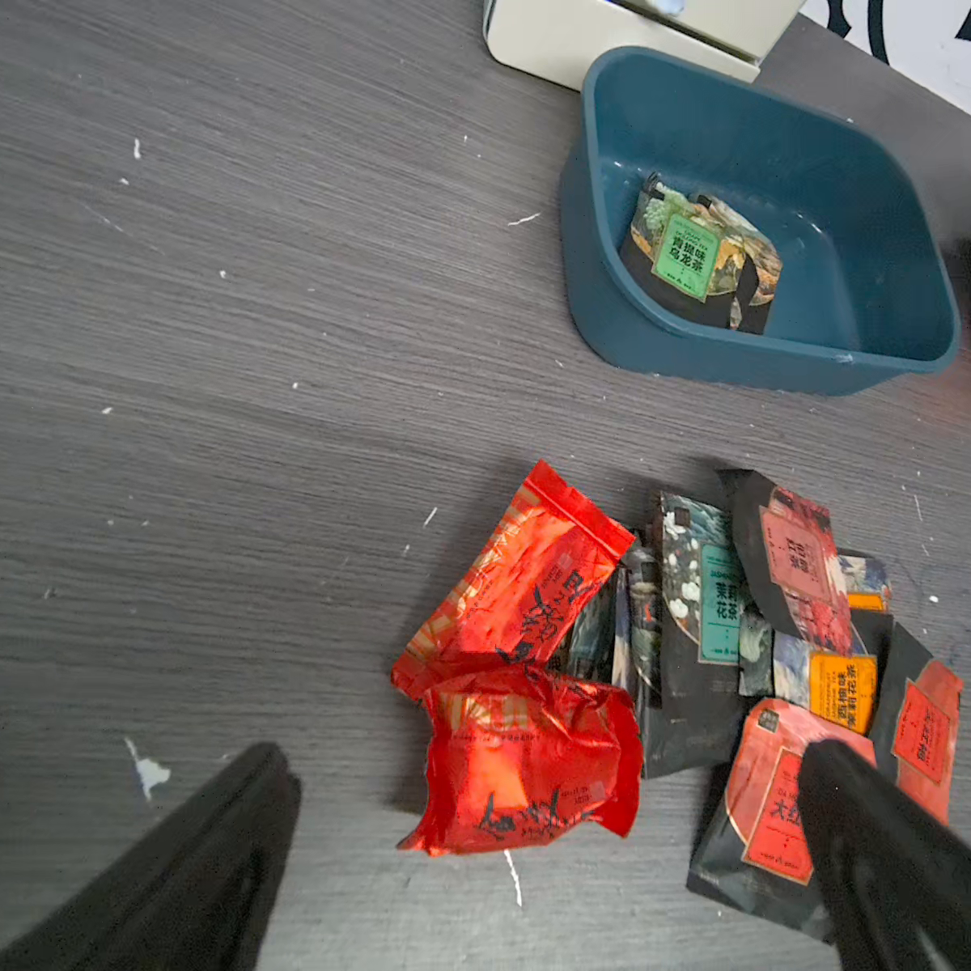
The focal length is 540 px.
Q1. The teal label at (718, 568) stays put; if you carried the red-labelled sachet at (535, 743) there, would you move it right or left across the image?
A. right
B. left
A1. A. right

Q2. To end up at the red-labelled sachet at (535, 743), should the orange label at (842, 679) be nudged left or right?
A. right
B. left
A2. B. left

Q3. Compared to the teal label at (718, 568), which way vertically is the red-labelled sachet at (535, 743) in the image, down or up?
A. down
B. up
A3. A. down

